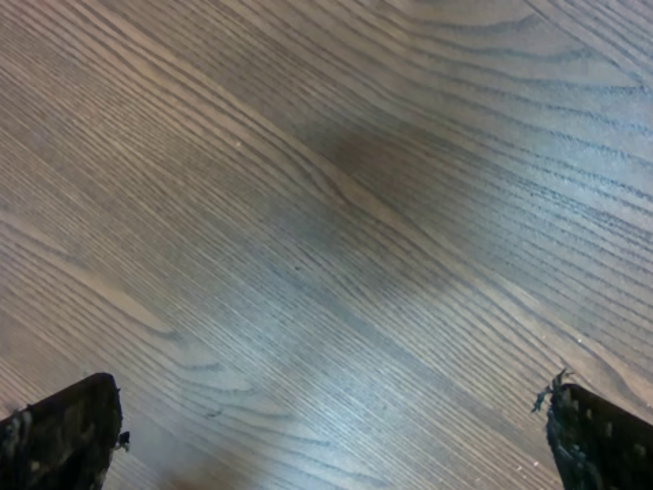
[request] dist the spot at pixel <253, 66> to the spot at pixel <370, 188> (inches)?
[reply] 3.9 inches
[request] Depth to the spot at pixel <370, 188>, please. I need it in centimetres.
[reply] 25.9 centimetres
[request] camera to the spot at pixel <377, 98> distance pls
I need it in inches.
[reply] 9.7 inches
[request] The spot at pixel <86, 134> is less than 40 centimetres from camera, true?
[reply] yes
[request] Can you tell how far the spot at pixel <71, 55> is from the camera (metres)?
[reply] 0.287 metres
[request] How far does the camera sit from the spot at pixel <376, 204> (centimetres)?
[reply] 26.1 centimetres
